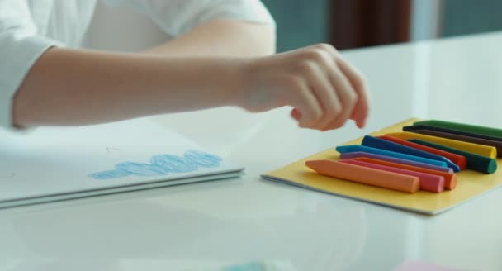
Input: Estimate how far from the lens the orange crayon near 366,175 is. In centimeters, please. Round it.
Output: 85cm.
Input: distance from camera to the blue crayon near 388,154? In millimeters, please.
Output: 887mm.
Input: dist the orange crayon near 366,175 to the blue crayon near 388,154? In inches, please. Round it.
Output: 2in.
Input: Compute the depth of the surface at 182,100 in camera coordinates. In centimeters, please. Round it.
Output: 87cm.
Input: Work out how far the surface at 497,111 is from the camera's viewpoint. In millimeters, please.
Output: 1104mm.
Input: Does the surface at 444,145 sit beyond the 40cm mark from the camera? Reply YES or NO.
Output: YES.
